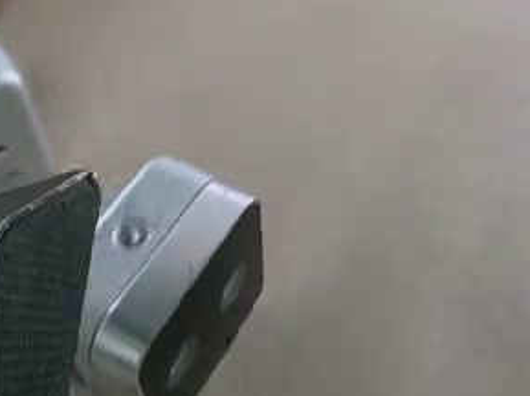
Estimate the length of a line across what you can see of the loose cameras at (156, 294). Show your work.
Physical size ≈ 4.3 cm
Opposite edges: (98, 393), (222, 183)
Size in pixels = √((222 - 98)² + (393 - 183)²) = 244 px
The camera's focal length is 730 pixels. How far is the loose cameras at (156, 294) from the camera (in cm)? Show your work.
Depth = focal length × physical size / size in pixels = 730 × 4.3 / 244 = 12.9 cm
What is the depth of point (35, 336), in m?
0.077
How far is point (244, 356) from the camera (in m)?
0.151
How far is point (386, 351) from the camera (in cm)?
15.1
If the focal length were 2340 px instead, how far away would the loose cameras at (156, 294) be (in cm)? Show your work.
Depth = focal length × physical size / size in pixels = 2340 × 4.3 / 244 = 41.2 cm
